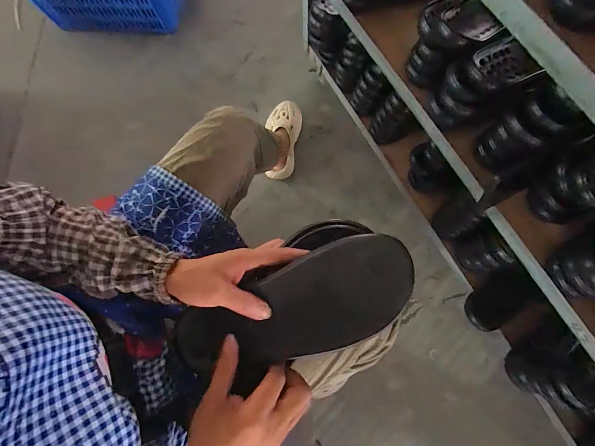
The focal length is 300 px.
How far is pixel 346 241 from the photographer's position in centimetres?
31.4

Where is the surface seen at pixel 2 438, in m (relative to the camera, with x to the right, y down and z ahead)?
(-0.181, 0.133, 0.182)

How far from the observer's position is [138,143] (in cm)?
122.7

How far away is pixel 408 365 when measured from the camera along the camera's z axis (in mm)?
814

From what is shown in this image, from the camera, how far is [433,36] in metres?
0.520

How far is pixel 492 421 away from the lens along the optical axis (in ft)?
2.544

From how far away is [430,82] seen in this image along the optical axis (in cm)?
53.1

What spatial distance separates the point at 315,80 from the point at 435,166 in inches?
22.34

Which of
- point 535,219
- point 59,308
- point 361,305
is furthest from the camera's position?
point 535,219

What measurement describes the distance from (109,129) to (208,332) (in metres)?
1.195

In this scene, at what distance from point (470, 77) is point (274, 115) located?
25.62 inches

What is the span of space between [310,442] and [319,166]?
80.0 cm

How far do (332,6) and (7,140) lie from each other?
1298 mm

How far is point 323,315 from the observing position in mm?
333

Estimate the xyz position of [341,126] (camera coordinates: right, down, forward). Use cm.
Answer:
(16.3, -35.9, 110.1)

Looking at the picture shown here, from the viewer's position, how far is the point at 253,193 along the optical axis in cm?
98.2

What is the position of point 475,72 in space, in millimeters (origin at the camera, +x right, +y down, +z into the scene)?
(280, -237, 468)

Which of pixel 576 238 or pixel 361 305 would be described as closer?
pixel 361 305

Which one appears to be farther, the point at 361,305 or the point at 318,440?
the point at 318,440

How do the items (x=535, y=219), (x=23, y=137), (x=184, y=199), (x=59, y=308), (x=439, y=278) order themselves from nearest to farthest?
(x=59, y=308) < (x=184, y=199) < (x=535, y=219) < (x=439, y=278) < (x=23, y=137)

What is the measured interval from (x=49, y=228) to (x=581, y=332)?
751mm

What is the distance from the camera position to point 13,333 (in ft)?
0.687

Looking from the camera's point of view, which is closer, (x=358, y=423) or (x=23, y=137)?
(x=358, y=423)
